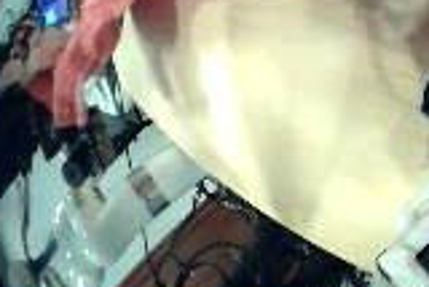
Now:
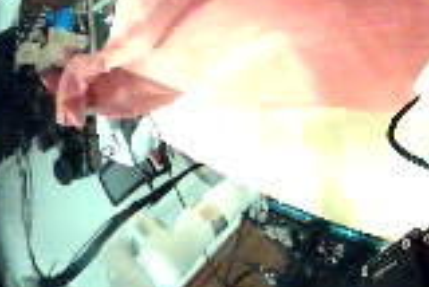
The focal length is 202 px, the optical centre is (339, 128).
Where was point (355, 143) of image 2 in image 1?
[316, 125]
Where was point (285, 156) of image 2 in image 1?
[216, 129]
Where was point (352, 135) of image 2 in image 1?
[311, 107]
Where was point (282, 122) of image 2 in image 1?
[205, 70]
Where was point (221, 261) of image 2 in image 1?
[198, 222]
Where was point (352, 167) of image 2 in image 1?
[311, 168]
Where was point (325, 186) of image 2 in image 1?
[272, 185]
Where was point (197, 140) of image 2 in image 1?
[142, 94]
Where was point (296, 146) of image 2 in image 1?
[226, 114]
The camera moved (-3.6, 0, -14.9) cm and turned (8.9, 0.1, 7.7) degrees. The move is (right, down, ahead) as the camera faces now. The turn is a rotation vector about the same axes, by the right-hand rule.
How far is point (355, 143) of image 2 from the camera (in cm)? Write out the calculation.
Same point in image 1: (316, 125)
Lens distortion: small
Without the rotation = (316, 125) rotated by (-8.9, -0.1, -7.7) degrees = (317, 160)
Parallax in x = 317 - 355 = -38 px
Pixels from centre = 317 - 339 = -22 px
Depth = (focal length * move right - pixels from centre * move ahead) / parallax = (202 * (-3.6) - (-22) * (-14.9)) / (-38) = (-727.2 - 327.8) / (-38) = -1055 / (-38) = 27.8 cm
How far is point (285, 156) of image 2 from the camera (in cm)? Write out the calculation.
Same point in image 1: (216, 129)
Lens distortion: too large to triangulate
Depth ≈ 34.2 cm
